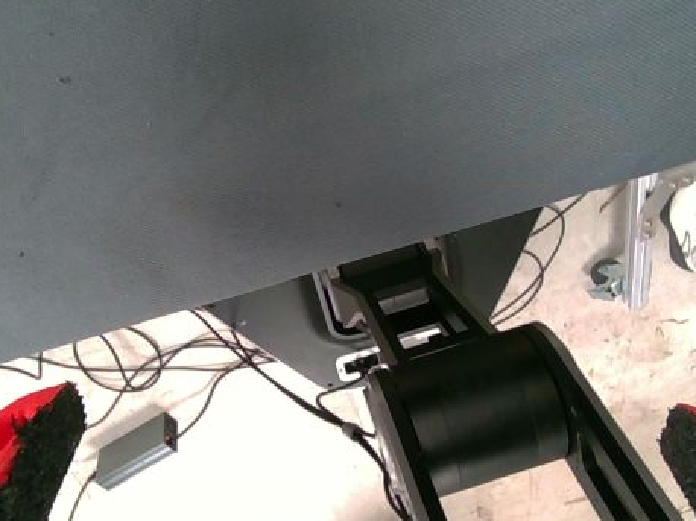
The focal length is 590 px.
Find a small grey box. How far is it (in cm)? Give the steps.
Position in the image: (122, 459)
Endpoints: (95, 474), (177, 427)
Apparent size = √((177 - 95)² + (474 - 427)²) = 95 px
Physical size ≈ 23.0 cm
Depth = focal length × physical size / apparent size = 590 × 23.0 / 95 = 142.8 cm
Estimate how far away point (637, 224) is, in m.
1.213
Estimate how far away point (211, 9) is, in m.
0.166
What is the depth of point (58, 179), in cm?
18.3
